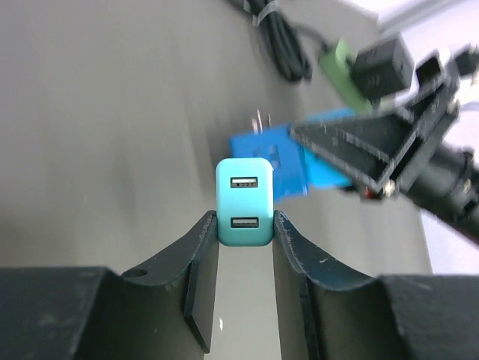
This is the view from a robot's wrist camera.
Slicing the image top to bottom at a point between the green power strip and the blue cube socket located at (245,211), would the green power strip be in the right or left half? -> Right.
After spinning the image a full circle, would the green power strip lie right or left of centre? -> Right.
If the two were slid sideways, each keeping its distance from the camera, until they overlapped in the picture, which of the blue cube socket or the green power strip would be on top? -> The blue cube socket.
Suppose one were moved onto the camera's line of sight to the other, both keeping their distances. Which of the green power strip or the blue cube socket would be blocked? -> The green power strip.
